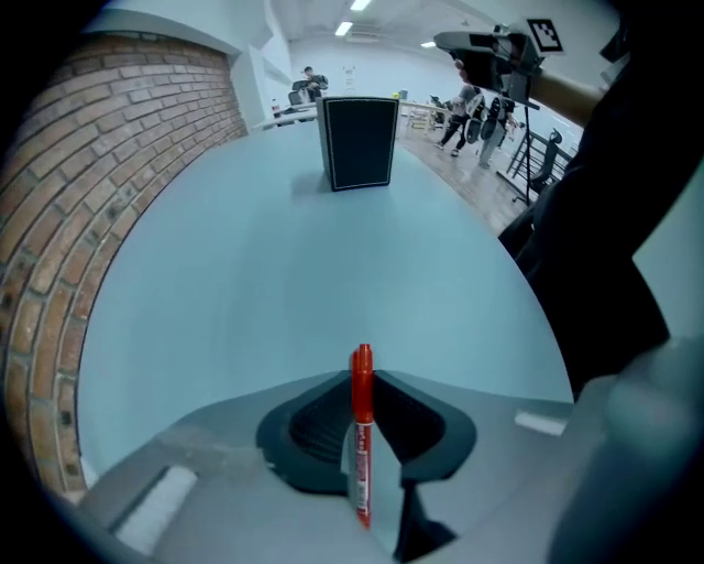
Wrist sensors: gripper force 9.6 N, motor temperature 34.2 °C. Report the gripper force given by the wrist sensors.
The gripper force is 9.6 N.
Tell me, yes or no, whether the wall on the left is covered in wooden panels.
No, it's brick.
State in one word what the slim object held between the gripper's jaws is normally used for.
Writing
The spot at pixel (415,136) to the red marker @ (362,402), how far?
That's roughly 4467 millimeters.
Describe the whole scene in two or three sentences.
A gripper holds a red marker above a long, pale blue-green table, with a dark box-shaped object standing further along it. A brick wall runs along the left side, and a person in dark clothing on the right holds up another handheld device. Behind them is a bright room with a few other people and some equipment.
